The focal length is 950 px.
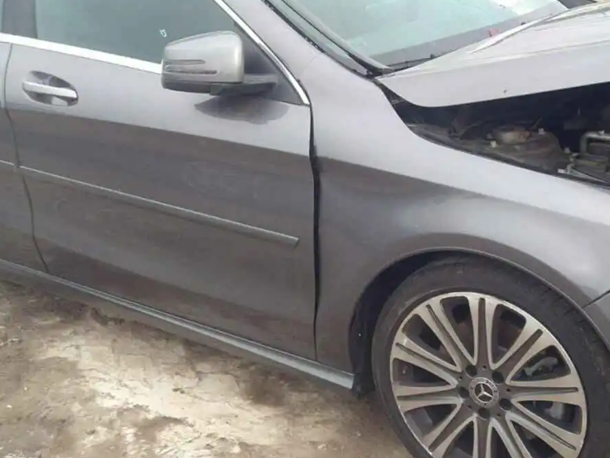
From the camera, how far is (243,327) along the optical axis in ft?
9.94

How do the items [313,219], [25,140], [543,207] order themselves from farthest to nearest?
[25,140], [313,219], [543,207]

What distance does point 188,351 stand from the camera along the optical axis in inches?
144

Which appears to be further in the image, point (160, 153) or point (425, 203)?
point (160, 153)

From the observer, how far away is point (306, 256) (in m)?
2.75

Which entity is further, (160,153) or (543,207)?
(160,153)

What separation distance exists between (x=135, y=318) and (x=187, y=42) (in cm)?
112

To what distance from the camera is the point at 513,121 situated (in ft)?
8.92

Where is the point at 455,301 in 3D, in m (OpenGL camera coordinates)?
(0.40, -0.19, -2.49)

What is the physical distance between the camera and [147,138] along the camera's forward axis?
9.81 ft

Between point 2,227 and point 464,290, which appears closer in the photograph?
point 464,290

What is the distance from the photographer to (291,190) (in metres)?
2.72

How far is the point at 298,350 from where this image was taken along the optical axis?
115 inches

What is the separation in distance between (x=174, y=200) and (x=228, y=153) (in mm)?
290

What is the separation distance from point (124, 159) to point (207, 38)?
0.60m

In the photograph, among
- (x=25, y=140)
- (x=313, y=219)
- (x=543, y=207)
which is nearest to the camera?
(x=543, y=207)

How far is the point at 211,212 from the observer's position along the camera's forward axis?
9.55 feet

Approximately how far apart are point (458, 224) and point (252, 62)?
82cm

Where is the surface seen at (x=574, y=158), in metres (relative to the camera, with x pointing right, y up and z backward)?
(0.73, 0.19, -2.54)

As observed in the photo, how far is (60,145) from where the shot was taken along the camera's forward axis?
10.7 feet

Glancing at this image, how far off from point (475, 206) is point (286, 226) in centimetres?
62

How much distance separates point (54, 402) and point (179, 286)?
698 mm

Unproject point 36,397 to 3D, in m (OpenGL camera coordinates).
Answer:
(-0.96, -0.60, -3.45)
